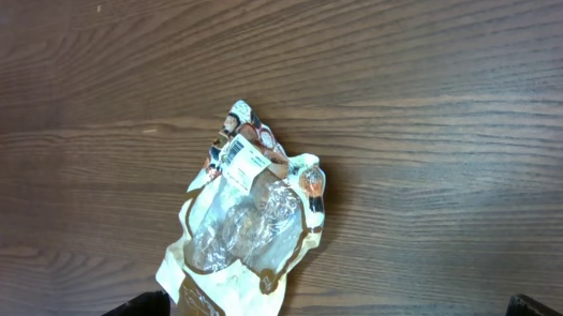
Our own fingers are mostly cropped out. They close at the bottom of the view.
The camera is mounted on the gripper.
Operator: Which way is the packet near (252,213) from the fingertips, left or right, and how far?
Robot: Left 0.071m
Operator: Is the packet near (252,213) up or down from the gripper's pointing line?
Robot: Down
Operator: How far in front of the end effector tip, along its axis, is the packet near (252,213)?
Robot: 0.191m
